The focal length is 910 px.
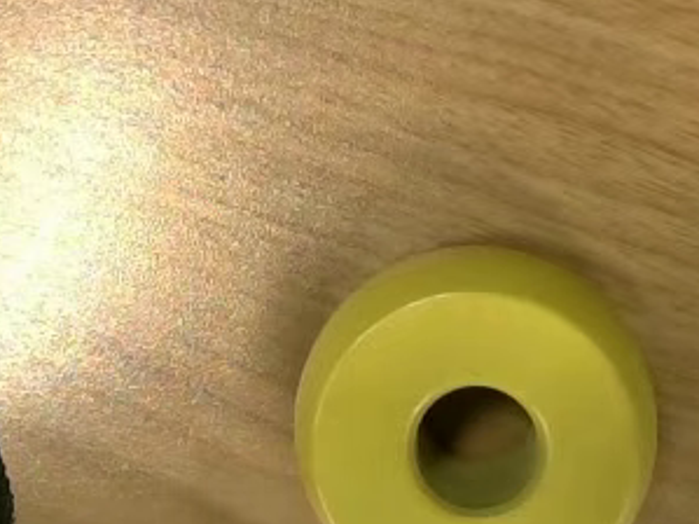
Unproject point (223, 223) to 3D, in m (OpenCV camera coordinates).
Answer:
(-0.019, -0.006, 0.139)

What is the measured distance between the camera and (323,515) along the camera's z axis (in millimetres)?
124

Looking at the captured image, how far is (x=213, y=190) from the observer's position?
0.452ft

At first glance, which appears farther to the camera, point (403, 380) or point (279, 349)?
point (279, 349)

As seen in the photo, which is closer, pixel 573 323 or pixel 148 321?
pixel 573 323

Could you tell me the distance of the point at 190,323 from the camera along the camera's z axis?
0.467 ft

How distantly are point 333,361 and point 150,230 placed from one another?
3.8 cm

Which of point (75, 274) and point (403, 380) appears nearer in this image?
point (403, 380)

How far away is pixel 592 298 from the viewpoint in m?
0.12

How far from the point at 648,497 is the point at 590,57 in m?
0.07

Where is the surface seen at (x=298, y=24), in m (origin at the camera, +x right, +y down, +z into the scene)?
(-0.008, -0.035, 0.131)

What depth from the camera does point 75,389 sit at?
0.15 m

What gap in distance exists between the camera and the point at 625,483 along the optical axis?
0.12 meters

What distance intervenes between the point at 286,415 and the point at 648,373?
55 millimetres

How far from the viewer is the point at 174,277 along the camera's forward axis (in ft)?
0.46

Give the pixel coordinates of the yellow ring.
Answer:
(365, 494)

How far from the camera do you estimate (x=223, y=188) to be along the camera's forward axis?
137 mm

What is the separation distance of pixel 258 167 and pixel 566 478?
2.41 inches
